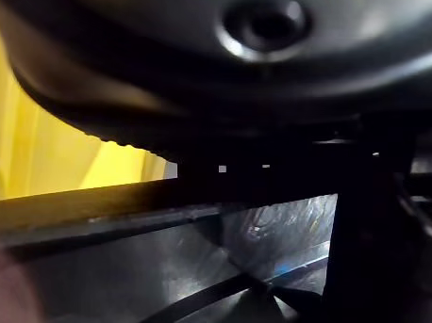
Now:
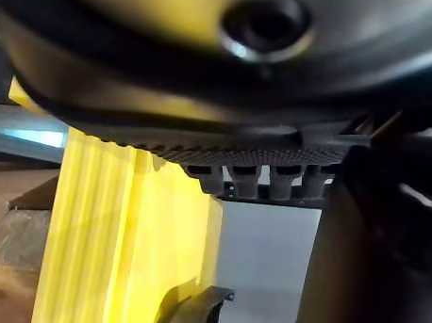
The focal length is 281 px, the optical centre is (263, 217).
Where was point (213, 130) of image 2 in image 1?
on the gripper
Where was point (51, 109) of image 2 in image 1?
on the gripper
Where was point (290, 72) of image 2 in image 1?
on the gripper
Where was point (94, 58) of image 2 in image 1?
on the gripper
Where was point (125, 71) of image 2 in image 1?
on the gripper
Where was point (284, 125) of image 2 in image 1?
on the gripper
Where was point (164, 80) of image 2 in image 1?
on the gripper
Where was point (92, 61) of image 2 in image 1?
on the gripper
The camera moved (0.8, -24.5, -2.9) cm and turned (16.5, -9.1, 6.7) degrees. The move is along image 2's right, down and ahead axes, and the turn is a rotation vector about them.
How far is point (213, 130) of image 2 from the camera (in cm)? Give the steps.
In image 1: it moves with the camera, so can't triangulate
Estimated depth ≈ 5.7 cm
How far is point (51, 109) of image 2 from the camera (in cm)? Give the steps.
In image 1: it moves with the camera, so can't triangulate
Estimated depth ≈ 5.4 cm
